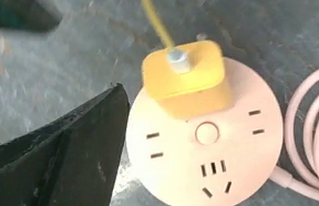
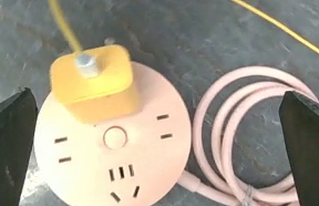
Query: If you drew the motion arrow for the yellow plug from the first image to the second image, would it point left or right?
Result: left
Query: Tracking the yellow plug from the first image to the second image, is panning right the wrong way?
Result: yes
